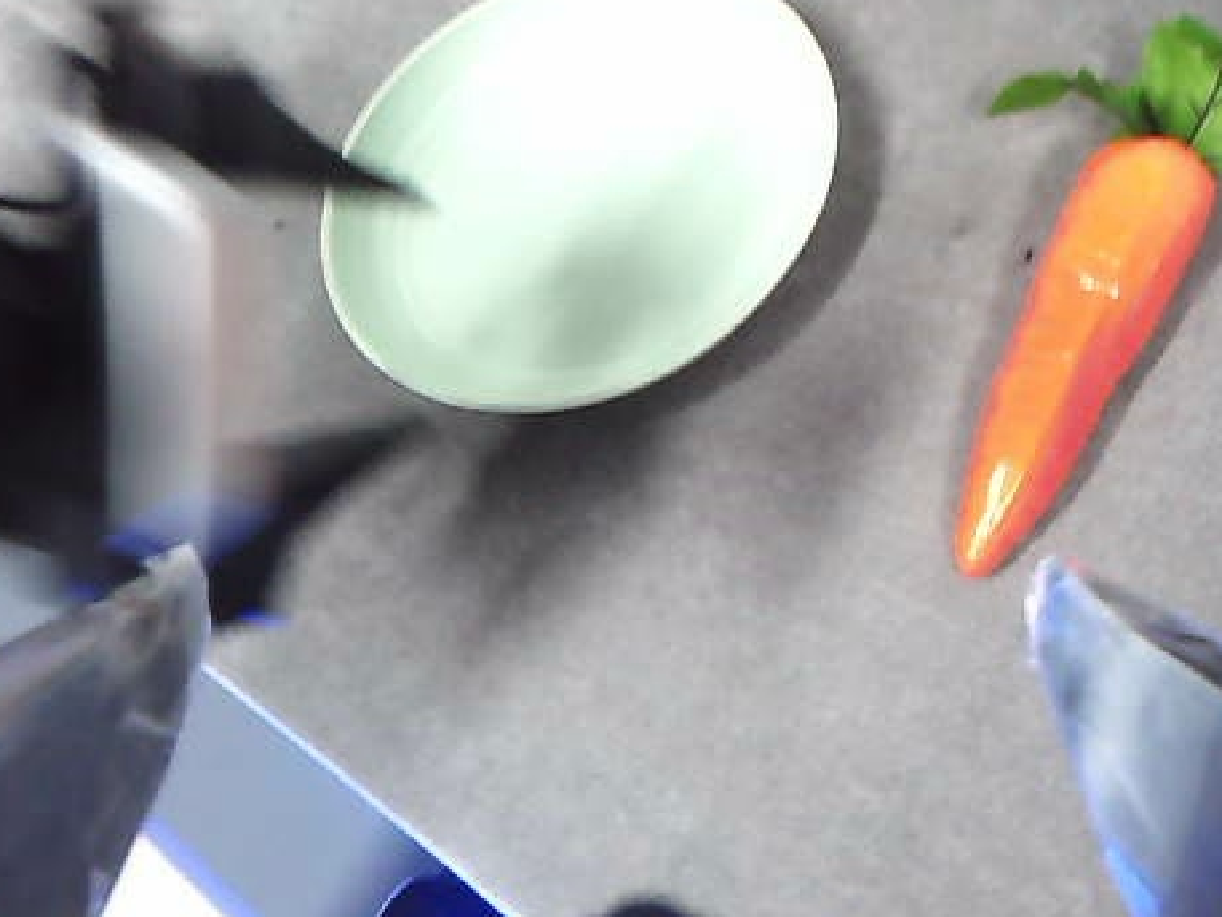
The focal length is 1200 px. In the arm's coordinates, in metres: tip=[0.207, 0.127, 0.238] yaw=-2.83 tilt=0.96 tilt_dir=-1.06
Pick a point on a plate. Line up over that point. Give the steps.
Plate: pixel (616, 135)
Where the gripper would land: (851, 903)
Offset right in the image ≈ -0.065 m
Offset up in the image ≈ 0.277 m
Image right, in the arm's axes = (cos(yaw), sin(yaw)) = (cos(-2.83), sin(-2.83)) = (-0.952, -0.307)
Image up, in the arm's axes = (-sin(yaw), cos(yaw)) = (0.307, -0.952)
Move = offset right × image right + offset up × image up = -0.065 × (-0.952, -0.307) + 0.277 × (0.307, -0.952) = (0.147, -0.244) m
New position = tip + move = (0.207, 0.127) + (0.147, -0.244) = (0.354, -0.117) m
Distance to move = √(0.147² + (-0.244)²) = 0.285 m
Lined up already (within 0.02 m)? 0.285 ≥ 0.02, so no
